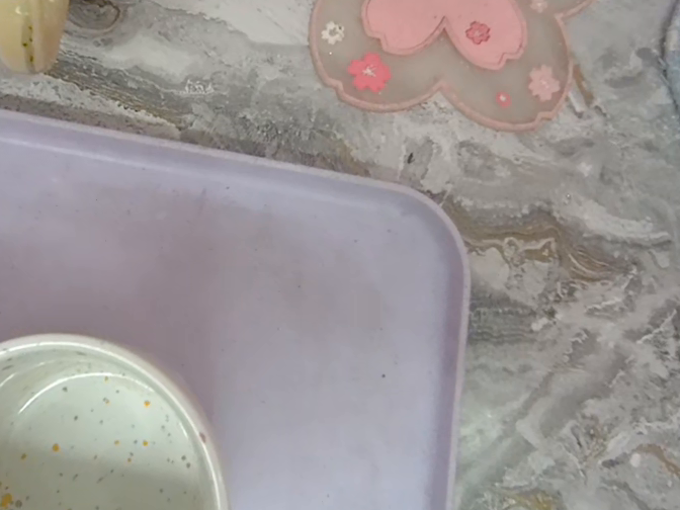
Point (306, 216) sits 0.283 metres from the camera.
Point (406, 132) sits 0.302 metres from the camera.
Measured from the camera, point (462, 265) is 0.283 metres away.
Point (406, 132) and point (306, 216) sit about 0.058 metres from each other.
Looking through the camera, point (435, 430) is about 0.282 metres away.
